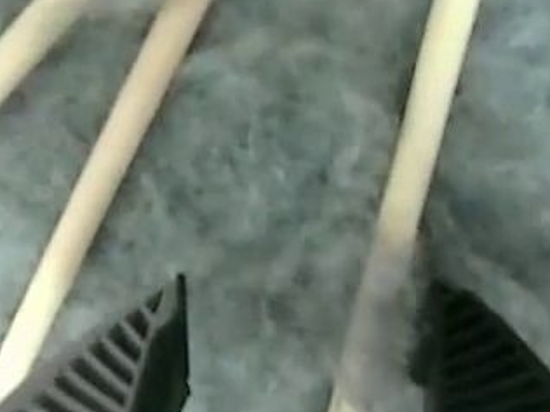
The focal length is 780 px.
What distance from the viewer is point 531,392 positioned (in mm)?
95

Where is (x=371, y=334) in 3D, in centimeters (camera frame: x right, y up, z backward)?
(1.5, -2.0, -12.1)

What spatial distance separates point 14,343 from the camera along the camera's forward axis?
4.87 inches

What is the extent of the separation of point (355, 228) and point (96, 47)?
0.045 m

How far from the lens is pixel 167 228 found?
0.390 ft

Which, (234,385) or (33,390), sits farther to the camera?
(234,385)

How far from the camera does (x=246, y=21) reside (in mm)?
110

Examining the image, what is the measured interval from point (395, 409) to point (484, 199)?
0.037m

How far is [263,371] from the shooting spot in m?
0.125

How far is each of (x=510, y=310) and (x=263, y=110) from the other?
4.8cm

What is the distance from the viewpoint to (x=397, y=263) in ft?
0.385

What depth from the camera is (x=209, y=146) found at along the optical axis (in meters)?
0.114

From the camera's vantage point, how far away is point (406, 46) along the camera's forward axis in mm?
109

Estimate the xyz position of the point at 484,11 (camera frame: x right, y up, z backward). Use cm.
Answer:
(2.8, 2.6, -10.6)

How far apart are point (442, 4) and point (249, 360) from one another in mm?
61

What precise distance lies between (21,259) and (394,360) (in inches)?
2.34

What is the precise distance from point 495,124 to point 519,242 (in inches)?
0.71

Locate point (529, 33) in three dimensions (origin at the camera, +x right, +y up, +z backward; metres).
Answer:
(0.035, 0.023, -0.107)

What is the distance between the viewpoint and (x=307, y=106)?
112 millimetres
